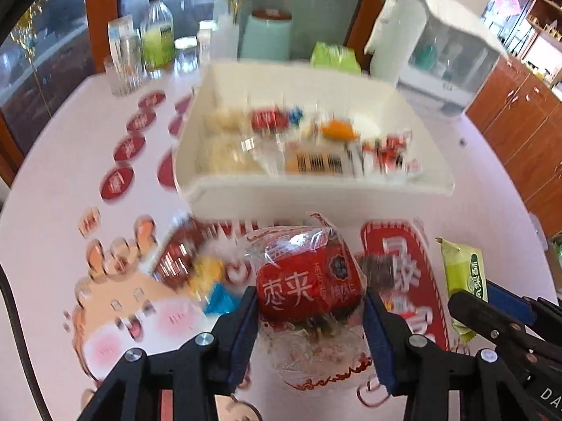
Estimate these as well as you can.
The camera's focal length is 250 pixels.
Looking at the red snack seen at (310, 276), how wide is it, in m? 0.047 meters.
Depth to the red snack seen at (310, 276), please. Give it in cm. 10.6 centimeters.
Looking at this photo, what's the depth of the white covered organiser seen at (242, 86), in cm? 34.0 centimeters.
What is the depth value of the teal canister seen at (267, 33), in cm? 37.6 centimeters.
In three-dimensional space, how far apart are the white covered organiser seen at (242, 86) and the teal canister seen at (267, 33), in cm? 16.8 centimeters.
